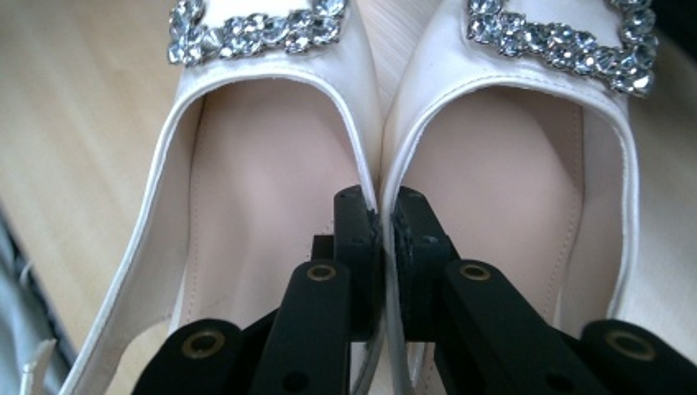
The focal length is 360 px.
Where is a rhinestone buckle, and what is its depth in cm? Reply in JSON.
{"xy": [567, 46], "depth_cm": 9.6}
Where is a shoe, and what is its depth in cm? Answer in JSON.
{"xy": [272, 135], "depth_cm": 17.3}
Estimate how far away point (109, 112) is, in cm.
22.9
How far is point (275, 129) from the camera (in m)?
0.172
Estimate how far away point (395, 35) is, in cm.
19.0
